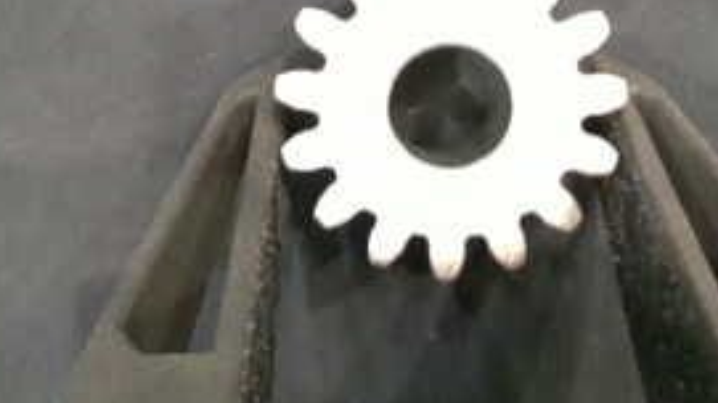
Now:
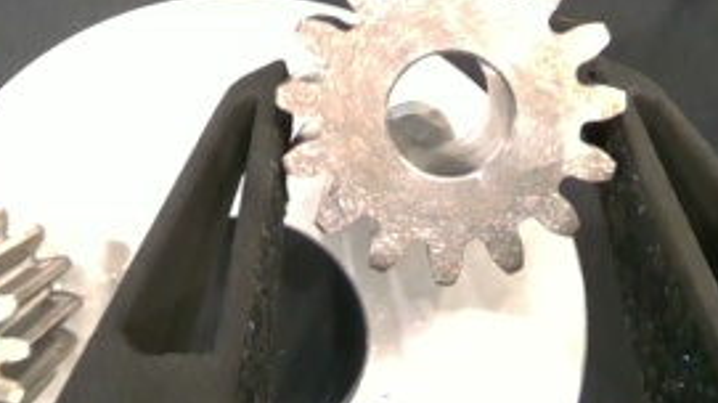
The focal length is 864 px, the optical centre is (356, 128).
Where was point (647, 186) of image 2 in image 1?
on the gripper
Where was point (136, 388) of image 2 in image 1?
on the gripper
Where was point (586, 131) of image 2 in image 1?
on the gripper
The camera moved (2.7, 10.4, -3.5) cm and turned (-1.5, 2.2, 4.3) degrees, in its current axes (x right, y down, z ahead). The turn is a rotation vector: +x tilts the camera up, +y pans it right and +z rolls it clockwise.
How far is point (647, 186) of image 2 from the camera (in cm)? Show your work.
Match in image 1: it moves with the camera, so can't triangulate
Depth by eye ~ 9.3 cm
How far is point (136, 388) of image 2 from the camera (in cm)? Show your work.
Match in image 1: it moves with the camera, so can't triangulate
Depth by eye ~ 7.3 cm
